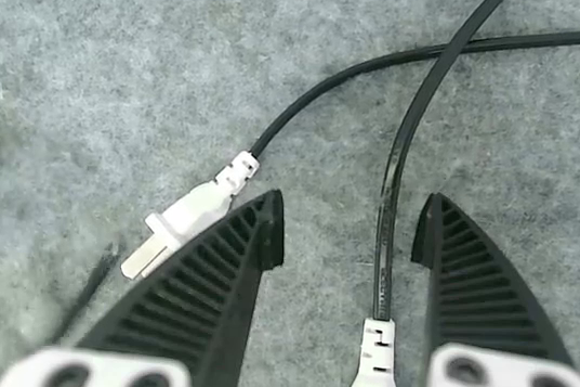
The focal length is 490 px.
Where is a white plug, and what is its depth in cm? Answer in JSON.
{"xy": [207, 204], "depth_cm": 16.5}
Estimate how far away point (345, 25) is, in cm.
17.0
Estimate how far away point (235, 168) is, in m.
0.167
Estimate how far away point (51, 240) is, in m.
0.181
